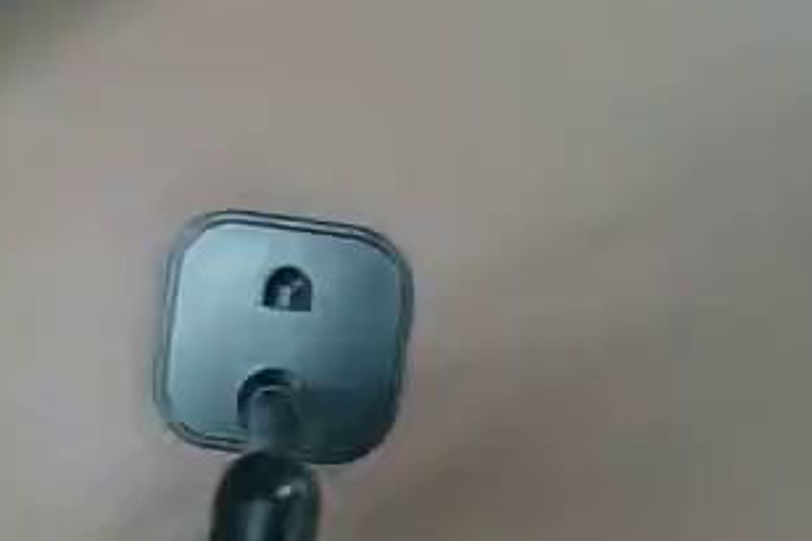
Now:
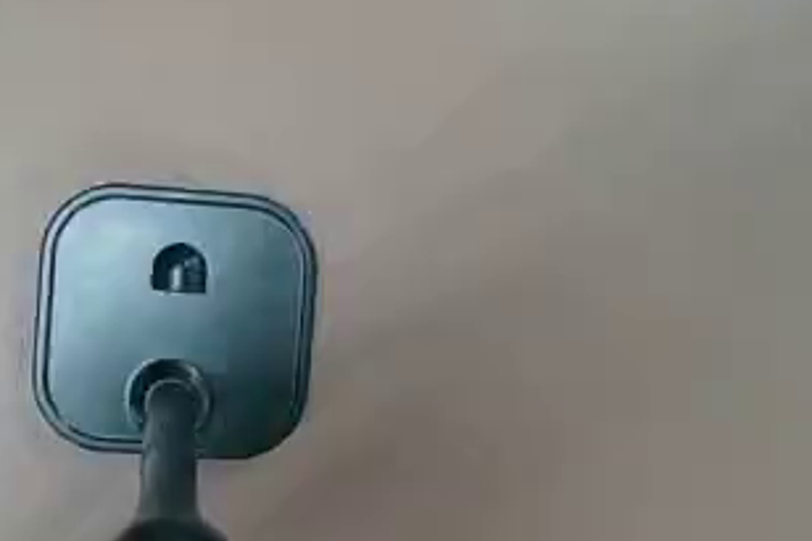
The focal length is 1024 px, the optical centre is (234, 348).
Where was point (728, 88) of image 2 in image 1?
out of view
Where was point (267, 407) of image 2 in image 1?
[361, 416]
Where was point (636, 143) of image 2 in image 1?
[722, 196]
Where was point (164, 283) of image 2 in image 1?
[273, 301]
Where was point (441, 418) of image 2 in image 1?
[521, 440]
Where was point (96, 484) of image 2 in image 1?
[202, 476]
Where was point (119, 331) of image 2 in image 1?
[231, 341]
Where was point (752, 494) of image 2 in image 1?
out of view
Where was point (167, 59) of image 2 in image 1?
[289, 102]
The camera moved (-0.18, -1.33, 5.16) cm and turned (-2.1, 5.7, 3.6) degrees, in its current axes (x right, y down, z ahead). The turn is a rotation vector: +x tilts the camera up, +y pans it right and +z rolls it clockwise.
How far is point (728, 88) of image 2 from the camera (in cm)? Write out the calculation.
In image 1: out of view, so can't triangulate
Estimated depth ~ 49.3 cm
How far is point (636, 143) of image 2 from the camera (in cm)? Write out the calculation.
In image 1: (722, 196)
Lens distortion: small
With the camera's turn undone = (722, 196) rotated by (2.1, -5.7, -3.6) degrees = (594, 138)
Disparity in x = 594 - 636 = -42 px
Pixels from centre = 594 - 234 = 360 px
Depth = (focal length * move right - pixels from centre * move ahead) / disparity = (1024 * (-0.18) - 360 * 5.16) / (-42) = (-184.32 - 1857.6) / (-42) = -2041.92 / (-42) = 48.6 cm
